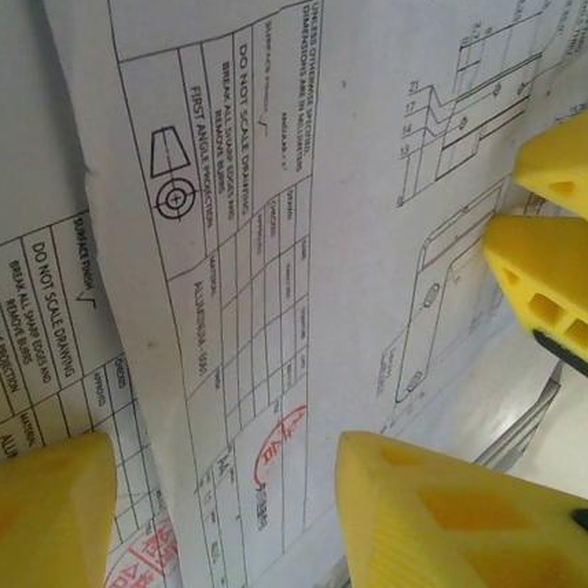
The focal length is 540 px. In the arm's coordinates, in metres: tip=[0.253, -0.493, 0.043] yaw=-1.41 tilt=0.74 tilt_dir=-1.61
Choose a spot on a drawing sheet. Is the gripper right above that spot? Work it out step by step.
Drawing sheet: at (308, 106)
Where the gripper would land: (172, 409)
Offset right in the image ≈ 0.034 m
Offset up in the image ≈ 0.050 m
Image right, in the arm's axes = (cos(yaw), sin(yaw)) = (cos(-1.41), sin(-1.41)) = (0.160, -0.987)
Image up, in the arm's axes = (-sin(yaw), cos(yaw)) = (0.987, 0.160)
Move = offset right * image right + offset up * image up = 0.034 * (0.160, -0.987) + 0.050 * (0.987, 0.160) = (0.055, -0.026) m
New position = tip + move = (0.253, -0.493) + (0.055, -0.026) = (0.308, -0.519) m
Length of the move = sqrt(0.055^2 + (-0.026)^2) = 0.061 m
Lined up (within 0.02 m)? 0.061 >= 0.02, so no
